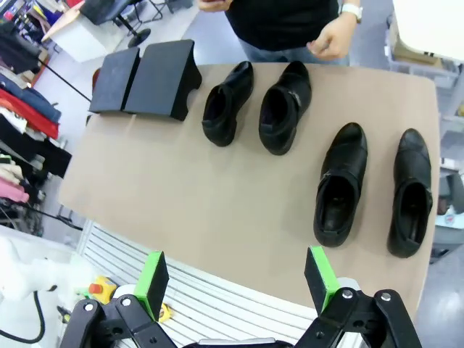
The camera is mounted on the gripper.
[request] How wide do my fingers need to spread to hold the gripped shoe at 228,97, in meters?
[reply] 0.087 meters
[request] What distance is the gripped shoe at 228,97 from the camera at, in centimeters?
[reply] 60.7 centimeters
